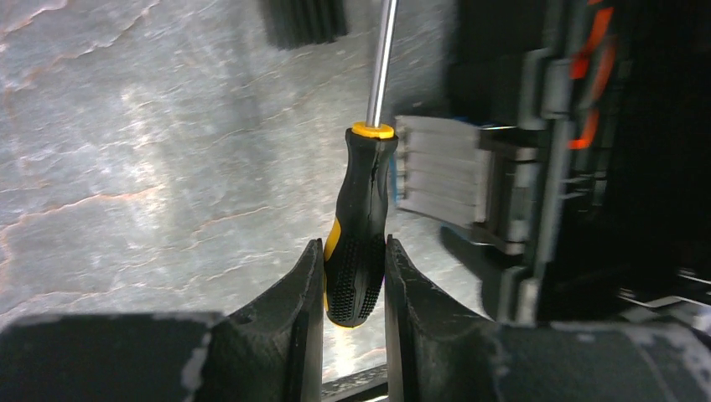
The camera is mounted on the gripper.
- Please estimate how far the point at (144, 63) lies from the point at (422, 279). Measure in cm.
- approx 18.1 cm
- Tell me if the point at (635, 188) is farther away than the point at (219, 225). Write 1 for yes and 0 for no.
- 1
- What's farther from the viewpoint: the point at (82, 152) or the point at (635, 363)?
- The point at (82, 152) is farther.
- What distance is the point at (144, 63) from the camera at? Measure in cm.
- It's roughly 18.6 cm from the lens.
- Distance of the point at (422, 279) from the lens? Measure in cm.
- Somewhere near 10.1 cm.
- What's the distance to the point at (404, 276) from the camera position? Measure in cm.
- It's roughly 10.1 cm from the lens.
